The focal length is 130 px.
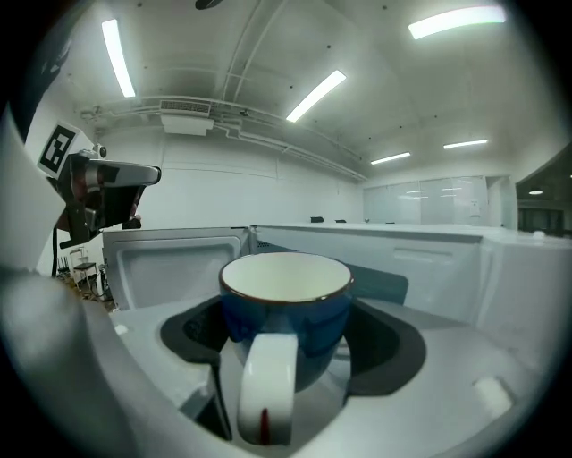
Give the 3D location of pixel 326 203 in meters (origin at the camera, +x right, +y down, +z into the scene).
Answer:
(1.400, -0.817, 4.552)

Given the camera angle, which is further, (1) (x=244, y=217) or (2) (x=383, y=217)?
(2) (x=383, y=217)

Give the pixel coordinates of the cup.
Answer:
[283,300]

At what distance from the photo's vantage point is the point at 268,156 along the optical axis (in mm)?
3366

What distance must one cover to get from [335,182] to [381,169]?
209.5cm

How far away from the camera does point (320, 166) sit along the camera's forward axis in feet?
14.376

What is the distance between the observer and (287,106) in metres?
2.591

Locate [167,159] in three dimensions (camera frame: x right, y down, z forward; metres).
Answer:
(-2.530, -1.431, 2.128)

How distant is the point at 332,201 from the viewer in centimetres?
472.0

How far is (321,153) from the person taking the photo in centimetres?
421.4

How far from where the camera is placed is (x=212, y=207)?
8.998 ft

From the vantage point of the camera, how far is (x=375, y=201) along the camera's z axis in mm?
4953

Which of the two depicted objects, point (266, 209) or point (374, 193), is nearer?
point (266, 209)

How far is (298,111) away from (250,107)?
2.744 feet

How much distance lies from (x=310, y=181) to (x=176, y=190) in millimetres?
3651

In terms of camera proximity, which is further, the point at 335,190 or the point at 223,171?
the point at 335,190

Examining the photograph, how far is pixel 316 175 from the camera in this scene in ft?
14.077

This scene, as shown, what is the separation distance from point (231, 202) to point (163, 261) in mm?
2972
